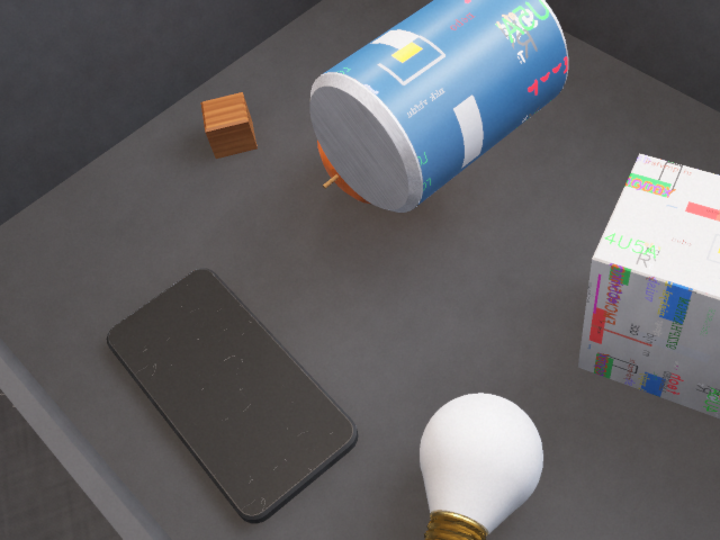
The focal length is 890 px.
**i need the depth for the phone at pixel (232, 394)**
17.7 in

**Checking: how far is the block at pixel (228, 125) from my camera right now?**
21.2 in

**Give the depth of the can at pixel (437, 95) relative to the camera.**
15.1 in

**At what distance from the camera does the point at (503, 161) appear?**
20.7 in

**Estimate the camera's range to the point at (650, 208).**
14.8 in

